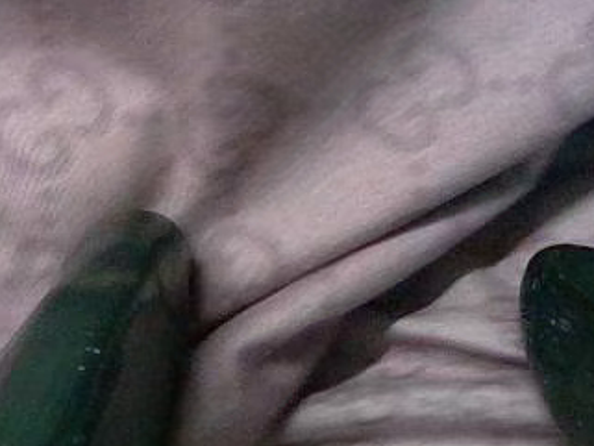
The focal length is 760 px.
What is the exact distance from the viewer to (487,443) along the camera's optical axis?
101 mm

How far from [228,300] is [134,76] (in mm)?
32

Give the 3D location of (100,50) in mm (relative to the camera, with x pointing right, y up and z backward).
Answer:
(-24, 21, -94)

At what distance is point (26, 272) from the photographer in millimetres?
96

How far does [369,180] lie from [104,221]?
0.109 feet

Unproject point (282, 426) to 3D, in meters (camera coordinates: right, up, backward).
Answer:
(-0.002, -0.029, -0.107)

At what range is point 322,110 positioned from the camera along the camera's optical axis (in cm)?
9.3

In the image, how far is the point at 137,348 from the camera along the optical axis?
3.07 inches

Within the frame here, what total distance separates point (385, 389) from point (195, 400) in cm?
2.7

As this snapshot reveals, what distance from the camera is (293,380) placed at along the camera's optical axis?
10.3 centimetres

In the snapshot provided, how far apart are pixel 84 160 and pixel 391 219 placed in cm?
3.9

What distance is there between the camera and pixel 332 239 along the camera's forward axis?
3.72 inches

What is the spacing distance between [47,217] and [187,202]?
0.018 m

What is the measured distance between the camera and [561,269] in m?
0.093

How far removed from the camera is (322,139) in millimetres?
94

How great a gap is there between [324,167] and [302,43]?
0.050ft

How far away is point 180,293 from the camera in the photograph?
0.311 feet

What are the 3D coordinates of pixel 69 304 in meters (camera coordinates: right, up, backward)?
(-0.023, -0.008, -0.078)
